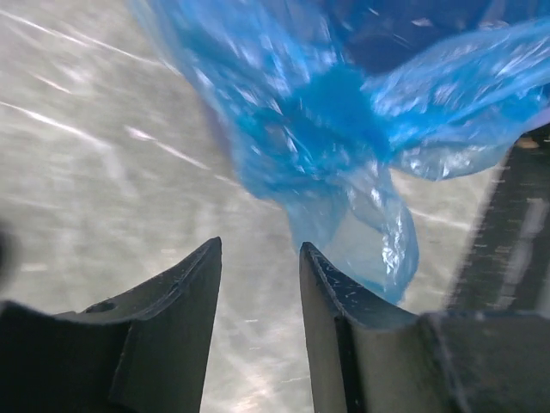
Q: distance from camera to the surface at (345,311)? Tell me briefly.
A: 3.0 inches from the camera.
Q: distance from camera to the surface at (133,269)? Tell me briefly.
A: 14.3 inches from the camera.
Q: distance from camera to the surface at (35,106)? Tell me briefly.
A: 14.6 inches from the camera.
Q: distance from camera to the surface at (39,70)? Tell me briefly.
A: 14.8 inches from the camera.
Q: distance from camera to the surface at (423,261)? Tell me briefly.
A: 16.3 inches from the camera.
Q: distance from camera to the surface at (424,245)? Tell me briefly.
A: 16.4 inches from the camera.
